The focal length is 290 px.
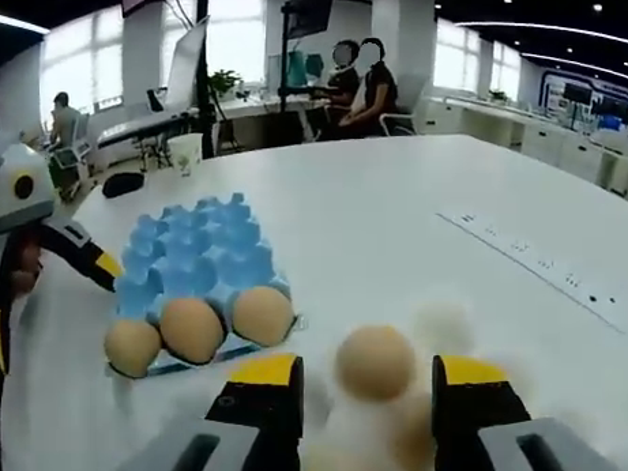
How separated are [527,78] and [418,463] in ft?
26.021

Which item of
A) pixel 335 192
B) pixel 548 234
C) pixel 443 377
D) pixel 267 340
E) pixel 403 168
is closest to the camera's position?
pixel 443 377

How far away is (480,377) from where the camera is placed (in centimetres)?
7.6

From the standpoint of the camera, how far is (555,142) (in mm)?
1705

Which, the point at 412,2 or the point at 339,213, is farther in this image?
the point at 412,2

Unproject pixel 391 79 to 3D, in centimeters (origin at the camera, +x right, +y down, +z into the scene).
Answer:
(55.5, -120.3, 191.7)

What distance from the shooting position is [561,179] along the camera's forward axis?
0.533 metres

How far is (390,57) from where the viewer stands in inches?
139.31

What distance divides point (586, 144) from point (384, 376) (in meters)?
2.610

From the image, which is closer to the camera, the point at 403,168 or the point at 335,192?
the point at 335,192

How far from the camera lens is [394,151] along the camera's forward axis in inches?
26.32

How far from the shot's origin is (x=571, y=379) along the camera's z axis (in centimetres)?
12.7

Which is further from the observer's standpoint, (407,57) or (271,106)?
(407,57)

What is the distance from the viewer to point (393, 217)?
0.367 metres

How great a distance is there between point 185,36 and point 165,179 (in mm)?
492

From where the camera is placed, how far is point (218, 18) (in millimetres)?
3259

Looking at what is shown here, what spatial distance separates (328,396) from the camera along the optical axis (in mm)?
129

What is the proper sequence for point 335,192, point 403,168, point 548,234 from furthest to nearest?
point 403,168, point 335,192, point 548,234

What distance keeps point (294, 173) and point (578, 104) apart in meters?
5.861

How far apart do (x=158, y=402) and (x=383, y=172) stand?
1.674 feet

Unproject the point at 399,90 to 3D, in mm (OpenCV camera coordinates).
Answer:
(671, -1206, 2083)

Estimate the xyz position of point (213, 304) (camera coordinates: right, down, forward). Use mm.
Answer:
(-71, 47, 187)

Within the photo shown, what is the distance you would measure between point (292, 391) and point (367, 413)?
62mm
